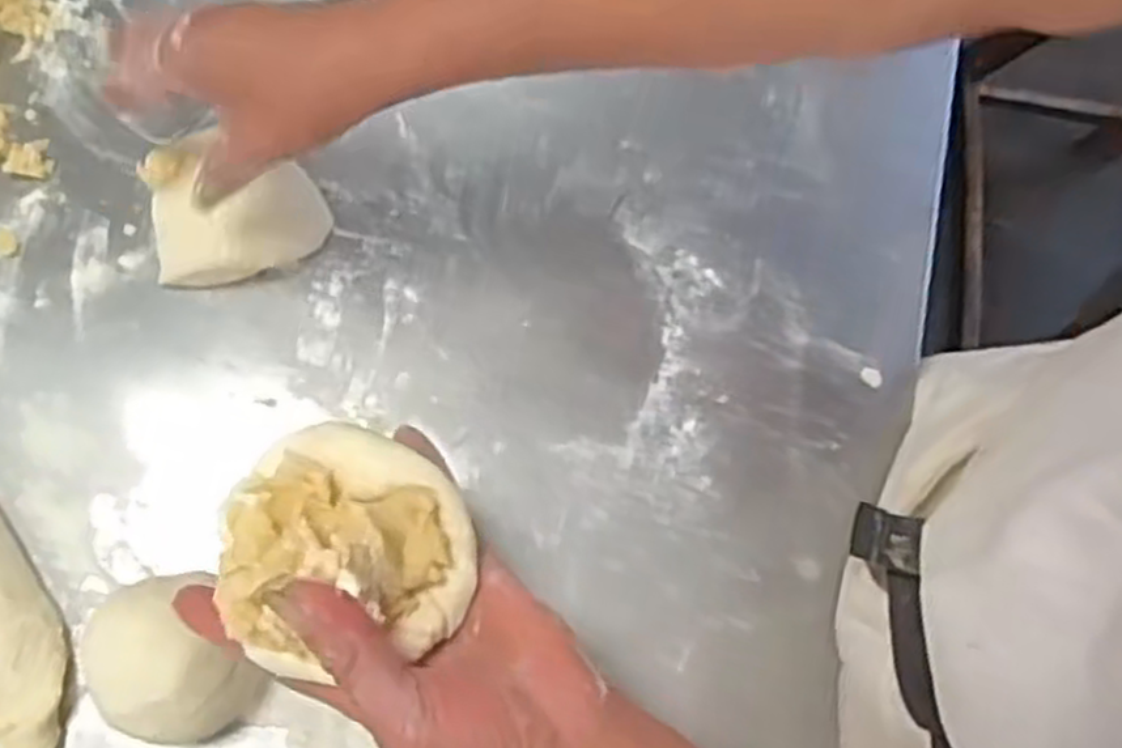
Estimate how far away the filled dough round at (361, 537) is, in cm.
37.4
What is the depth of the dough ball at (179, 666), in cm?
47.0
